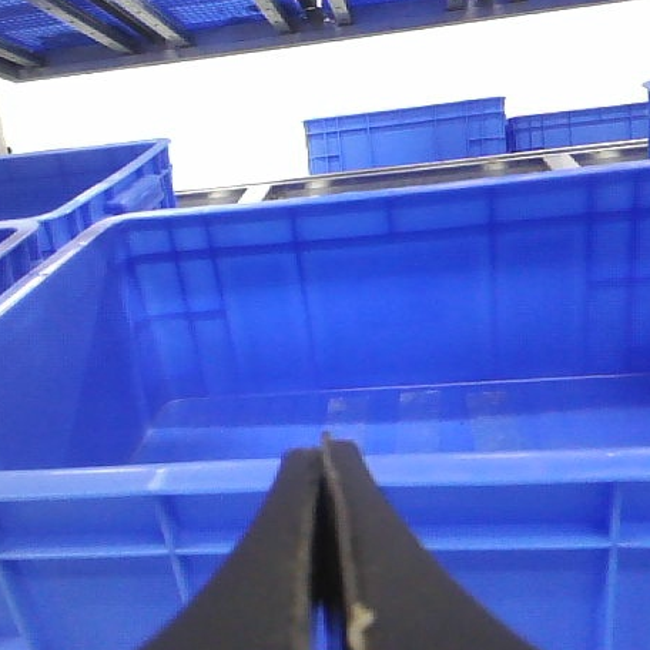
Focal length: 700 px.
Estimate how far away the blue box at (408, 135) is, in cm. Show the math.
Actual size ≈ 41.6 cm
Endpoints: (308, 148), (505, 124)
Size in pixels = sqrt((505 - 308)^2 + (148 - 124)^2) = 198 px
Depth = focal length * actual size / size in pixels = 700 * 41.6 / 198 = 147.1 cm
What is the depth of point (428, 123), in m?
1.488
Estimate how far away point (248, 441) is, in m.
0.515
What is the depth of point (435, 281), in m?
0.509
